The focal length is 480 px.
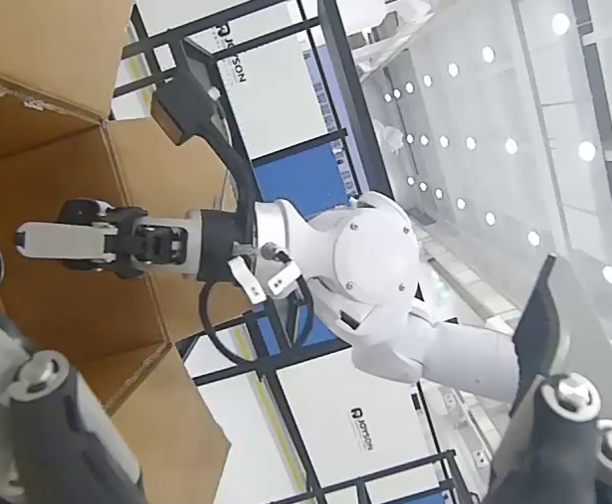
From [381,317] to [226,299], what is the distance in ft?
0.588

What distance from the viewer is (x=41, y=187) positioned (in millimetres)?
460

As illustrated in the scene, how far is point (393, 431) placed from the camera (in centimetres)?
350.2

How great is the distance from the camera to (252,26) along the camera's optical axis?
110.97 inches

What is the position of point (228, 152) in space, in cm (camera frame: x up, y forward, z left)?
(7.2, 34.3, 5.6)

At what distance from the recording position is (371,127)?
1.035 metres

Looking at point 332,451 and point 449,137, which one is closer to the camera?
point 332,451

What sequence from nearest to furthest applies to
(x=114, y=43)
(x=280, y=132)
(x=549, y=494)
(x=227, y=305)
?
(x=549, y=494) < (x=114, y=43) < (x=227, y=305) < (x=280, y=132)

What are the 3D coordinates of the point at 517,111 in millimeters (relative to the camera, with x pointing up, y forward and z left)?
(1727, 5750, -2613)

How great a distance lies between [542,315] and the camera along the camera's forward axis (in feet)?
0.350

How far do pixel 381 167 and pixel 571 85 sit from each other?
492.9 centimetres

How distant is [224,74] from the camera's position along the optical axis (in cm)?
291.2

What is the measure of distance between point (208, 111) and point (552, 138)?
5989mm

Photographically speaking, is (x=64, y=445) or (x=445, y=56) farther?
(x=445, y=56)

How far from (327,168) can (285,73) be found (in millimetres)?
647

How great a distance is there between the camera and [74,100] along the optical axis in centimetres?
38.7

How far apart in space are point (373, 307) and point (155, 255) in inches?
6.72

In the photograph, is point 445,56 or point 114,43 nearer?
point 114,43

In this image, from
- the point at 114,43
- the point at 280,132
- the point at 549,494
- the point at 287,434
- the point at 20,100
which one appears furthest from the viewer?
the point at 287,434

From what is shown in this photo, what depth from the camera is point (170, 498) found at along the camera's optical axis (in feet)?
1.135

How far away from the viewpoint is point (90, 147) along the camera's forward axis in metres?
0.456

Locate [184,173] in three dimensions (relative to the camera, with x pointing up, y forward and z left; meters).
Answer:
(0.084, 0.508, 0.130)

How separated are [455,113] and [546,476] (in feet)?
24.151
